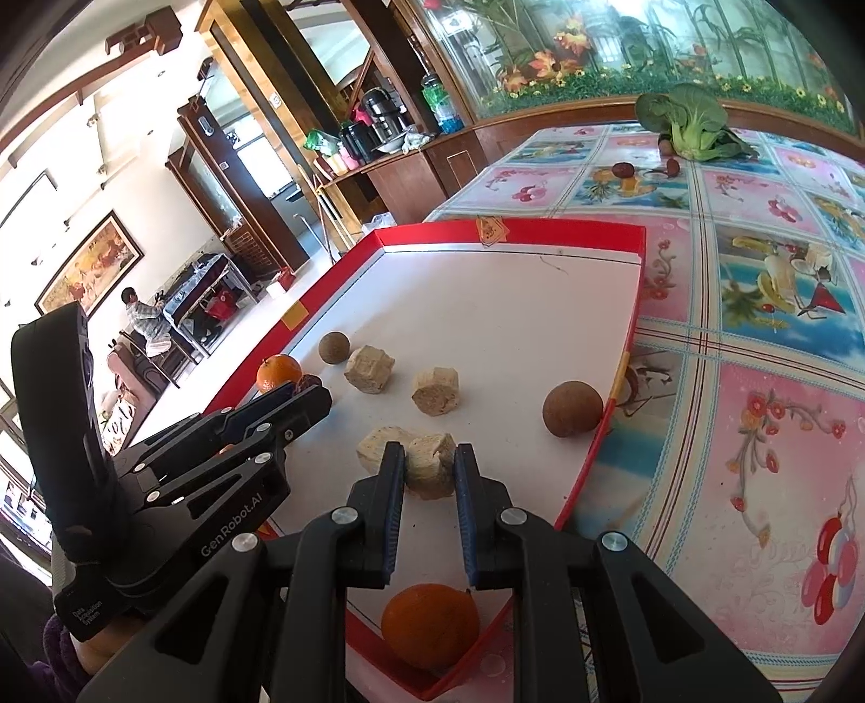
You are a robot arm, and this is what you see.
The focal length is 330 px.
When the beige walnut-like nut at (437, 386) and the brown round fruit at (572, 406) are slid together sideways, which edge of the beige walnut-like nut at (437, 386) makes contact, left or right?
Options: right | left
right
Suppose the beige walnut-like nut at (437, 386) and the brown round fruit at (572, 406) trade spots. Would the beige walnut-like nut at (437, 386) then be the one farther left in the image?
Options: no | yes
no
